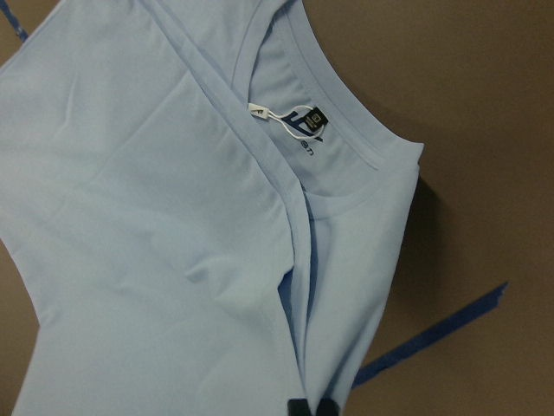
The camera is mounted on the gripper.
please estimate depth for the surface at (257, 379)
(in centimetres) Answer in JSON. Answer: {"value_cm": 28.8}
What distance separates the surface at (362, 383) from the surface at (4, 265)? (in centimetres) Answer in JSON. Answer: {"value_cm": 39.9}
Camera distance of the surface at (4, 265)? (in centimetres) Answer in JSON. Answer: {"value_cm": 44.3}
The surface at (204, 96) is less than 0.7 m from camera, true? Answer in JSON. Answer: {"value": true}
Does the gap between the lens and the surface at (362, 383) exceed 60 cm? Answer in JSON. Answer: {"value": false}
